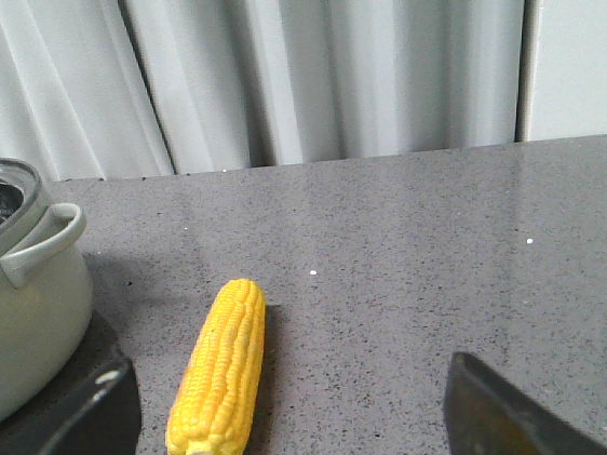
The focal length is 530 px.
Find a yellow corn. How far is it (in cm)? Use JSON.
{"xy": [210, 424], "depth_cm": 29.8}
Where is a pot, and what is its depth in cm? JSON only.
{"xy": [15, 280], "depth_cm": 34.8}
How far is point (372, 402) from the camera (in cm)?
35.0
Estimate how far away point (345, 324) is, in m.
0.42
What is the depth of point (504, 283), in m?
0.43
